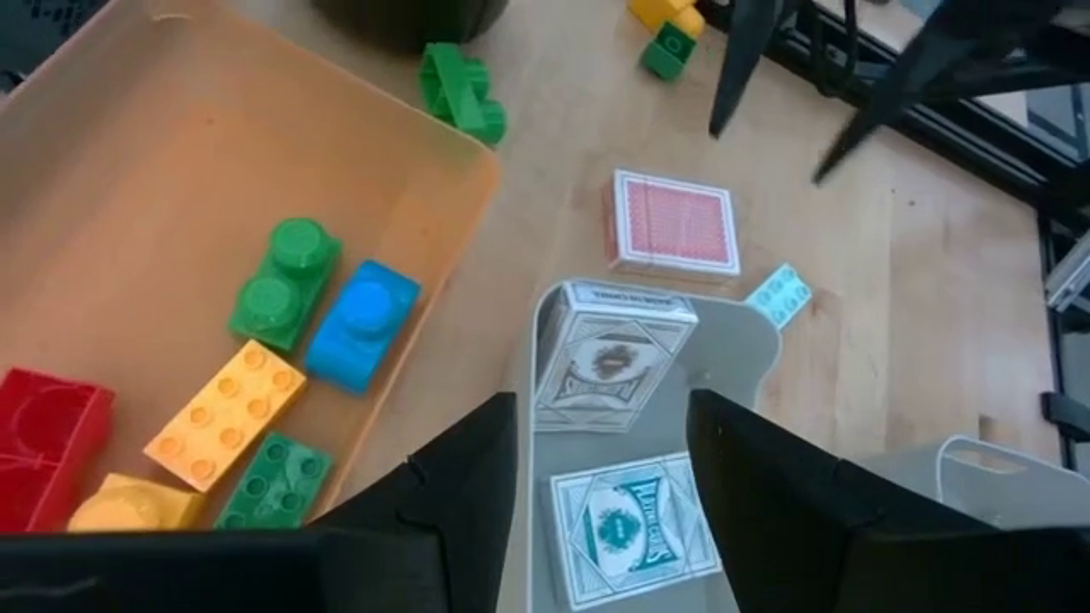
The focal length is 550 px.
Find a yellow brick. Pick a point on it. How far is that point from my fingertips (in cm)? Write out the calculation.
Where the fingertips would meet: at (600, 408), depth ~ 11.0 cm
Yellow brick: at (227, 412), depth ~ 24.8 cm
Ahead = object depth - fingertip depth = 24.8 - 11.0 = 13.8 cm
Right of the fingertips ~ -15.6 cm
Down from the fingertips ~ 2.6 cm
Distance = sqrt(ahead**2 + right**2 + down**2) = sqrt(13.8**2 + (-15.6)**2 + 2.6**2) = 21.0 cm
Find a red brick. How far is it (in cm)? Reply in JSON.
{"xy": [43, 448], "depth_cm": 21.1}
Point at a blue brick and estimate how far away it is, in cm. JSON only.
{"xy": [363, 319], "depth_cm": 24.7}
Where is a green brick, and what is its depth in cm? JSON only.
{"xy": [283, 281], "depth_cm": 25.7}
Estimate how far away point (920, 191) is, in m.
0.496
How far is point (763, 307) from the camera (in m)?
0.383
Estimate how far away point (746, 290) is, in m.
0.394
